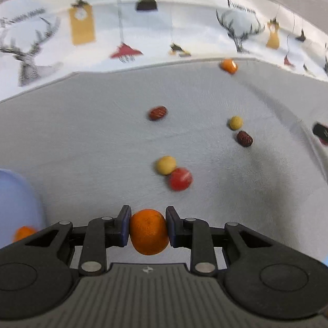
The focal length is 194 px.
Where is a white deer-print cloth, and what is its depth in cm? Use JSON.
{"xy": [108, 34], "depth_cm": 40.5}
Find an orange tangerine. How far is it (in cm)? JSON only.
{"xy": [149, 232], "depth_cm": 11.6}
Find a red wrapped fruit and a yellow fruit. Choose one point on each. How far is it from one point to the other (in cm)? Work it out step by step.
Red wrapped fruit: pixel (180, 179), depth ≈ 25.2 cm
Yellow fruit: pixel (166, 165), depth ≈ 26.8 cm
Offset in the image plane ≈ 2.6 cm
Depth offset = 26.8 - 25.2 = 1.6 cm
Total distance = sqrt(offset in the image plane^2 + depth offset^2) = sqrt(2.6^2 + 1.6^2) = 3.1 cm
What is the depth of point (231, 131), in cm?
32.4
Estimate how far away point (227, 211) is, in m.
0.249
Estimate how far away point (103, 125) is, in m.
0.311
